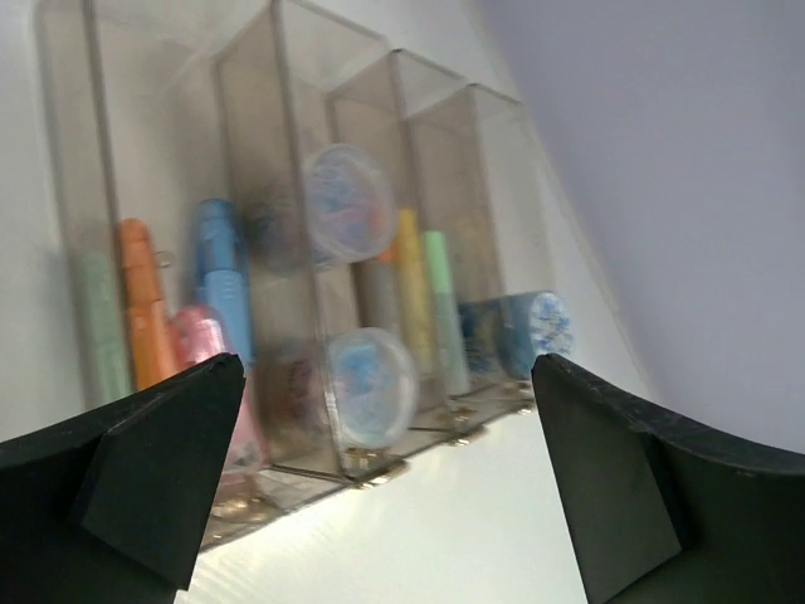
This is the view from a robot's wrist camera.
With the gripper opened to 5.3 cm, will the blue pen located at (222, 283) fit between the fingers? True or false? true
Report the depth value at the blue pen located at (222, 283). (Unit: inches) about 9.0 in
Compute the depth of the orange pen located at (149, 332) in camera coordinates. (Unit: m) about 0.202 m
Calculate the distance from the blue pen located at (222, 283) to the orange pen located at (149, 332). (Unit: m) about 0.040 m
